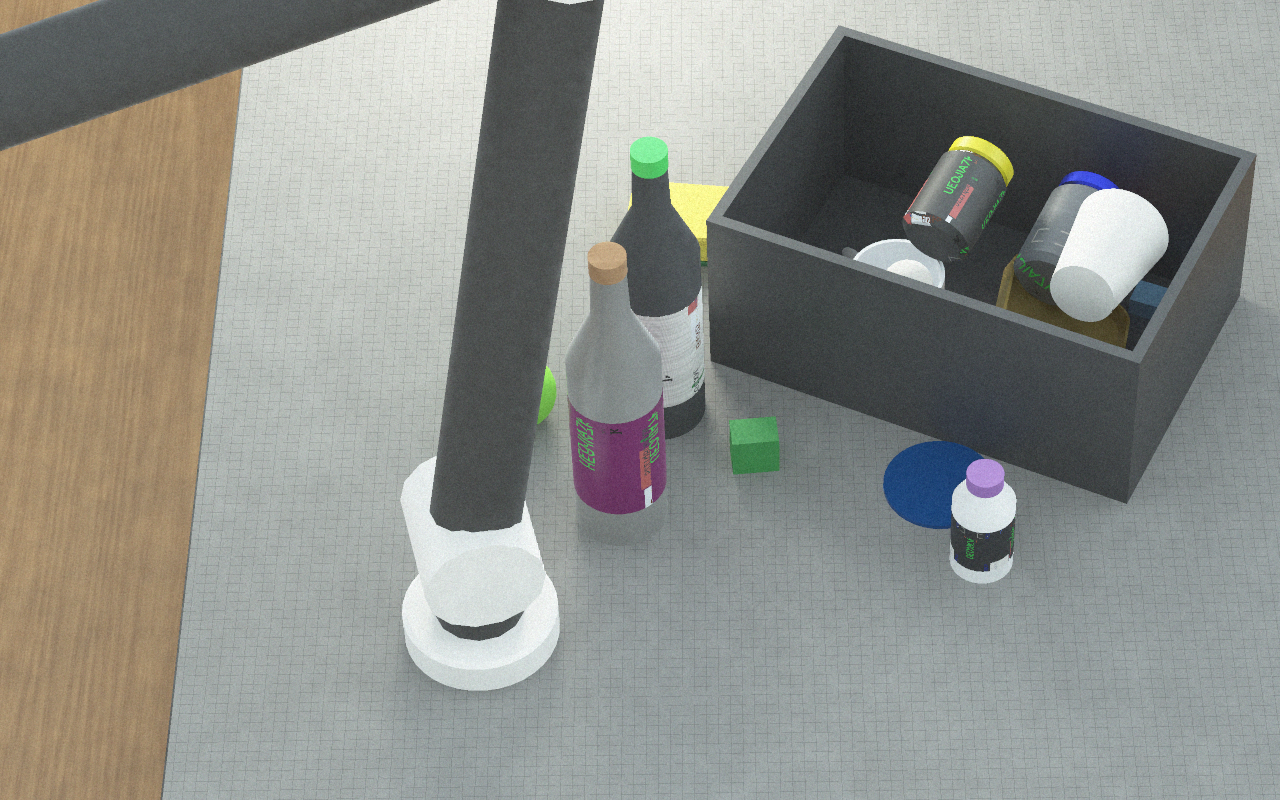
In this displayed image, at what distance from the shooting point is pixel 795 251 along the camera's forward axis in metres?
3.10

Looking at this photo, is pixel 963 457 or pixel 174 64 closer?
pixel 174 64

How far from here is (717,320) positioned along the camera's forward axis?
10.528ft

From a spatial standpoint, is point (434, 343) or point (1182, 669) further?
point (434, 343)

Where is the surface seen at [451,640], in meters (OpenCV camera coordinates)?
(-0.149, 0.190, 3.012)

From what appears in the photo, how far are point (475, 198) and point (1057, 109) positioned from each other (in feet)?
2.30

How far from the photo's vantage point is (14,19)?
4598mm

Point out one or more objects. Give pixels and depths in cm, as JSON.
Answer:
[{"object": "bottle", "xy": [616, 411], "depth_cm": 299.5}]

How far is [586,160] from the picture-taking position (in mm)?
3421

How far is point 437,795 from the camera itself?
295.5cm

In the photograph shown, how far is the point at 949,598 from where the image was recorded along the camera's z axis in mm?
3068

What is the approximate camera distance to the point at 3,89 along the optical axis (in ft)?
8.21

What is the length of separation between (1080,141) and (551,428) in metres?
0.51

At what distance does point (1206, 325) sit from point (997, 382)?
8.35 inches

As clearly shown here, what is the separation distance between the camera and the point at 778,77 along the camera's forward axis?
11.432 feet

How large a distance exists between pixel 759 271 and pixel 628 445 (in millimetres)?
210

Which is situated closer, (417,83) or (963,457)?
(963,457)

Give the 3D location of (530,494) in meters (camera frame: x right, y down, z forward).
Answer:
(-0.091, 0.078, 3.158)
